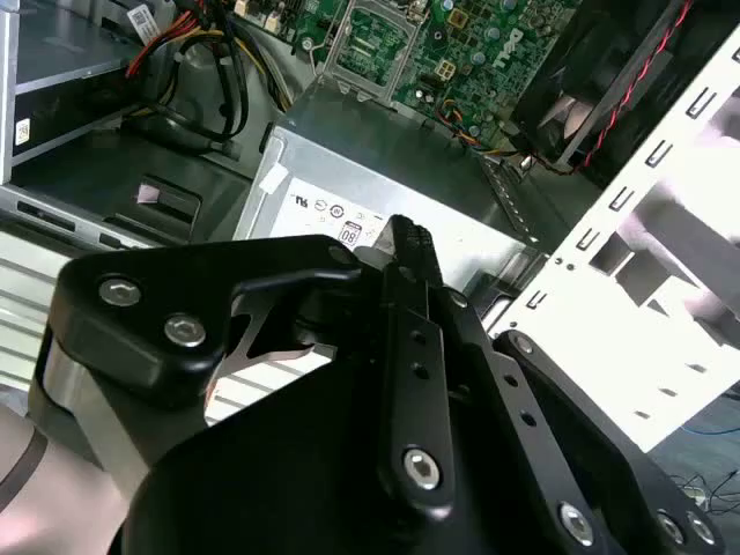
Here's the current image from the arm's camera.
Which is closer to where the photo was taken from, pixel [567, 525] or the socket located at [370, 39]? pixel [567, 525]
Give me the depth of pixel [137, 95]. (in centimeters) 31.6
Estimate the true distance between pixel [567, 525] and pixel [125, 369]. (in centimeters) 6.8
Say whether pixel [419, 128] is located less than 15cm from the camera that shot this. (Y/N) N
